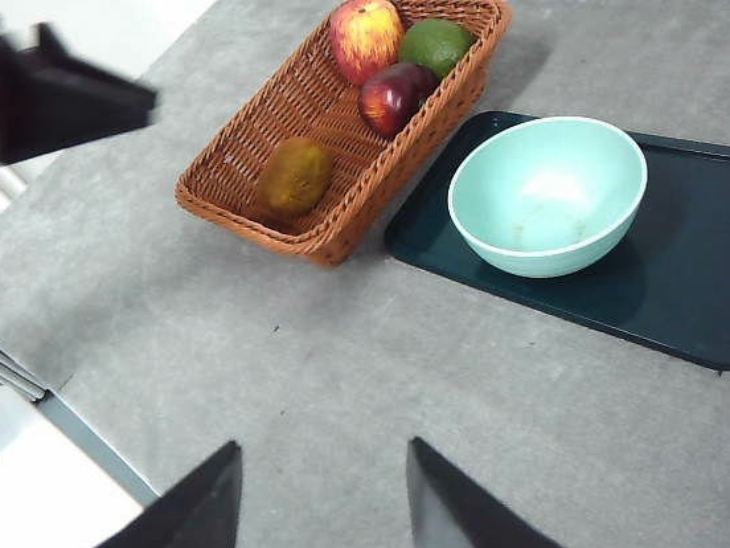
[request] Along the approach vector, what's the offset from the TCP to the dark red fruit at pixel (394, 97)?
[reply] Something like 41.5 cm.
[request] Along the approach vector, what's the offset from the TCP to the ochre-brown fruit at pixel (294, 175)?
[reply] Something like 39.8 cm.
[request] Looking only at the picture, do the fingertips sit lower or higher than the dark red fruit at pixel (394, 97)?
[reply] The fingertips are lower in the picture.
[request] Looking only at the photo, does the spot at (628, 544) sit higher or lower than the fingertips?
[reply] The spot at (628, 544) is lower in the photo.
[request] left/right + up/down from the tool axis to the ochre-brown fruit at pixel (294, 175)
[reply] Move 2.3 cm to the left and 0.2 cm up.
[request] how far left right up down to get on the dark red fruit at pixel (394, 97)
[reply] Move the gripper 6.0 cm to the right and 6.2 cm up.
